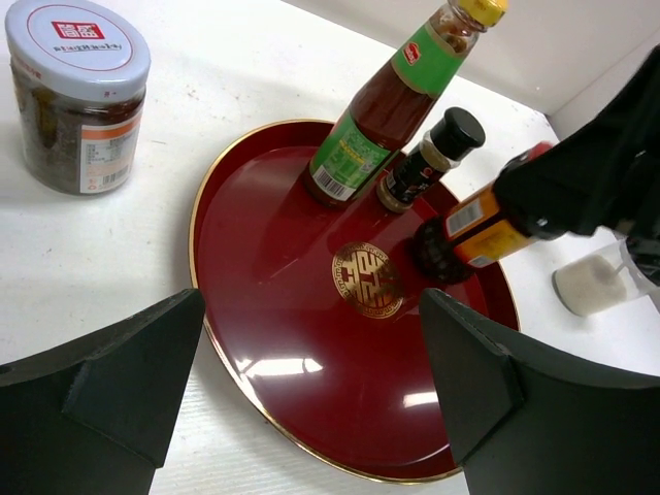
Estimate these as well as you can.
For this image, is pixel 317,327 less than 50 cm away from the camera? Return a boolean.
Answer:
True
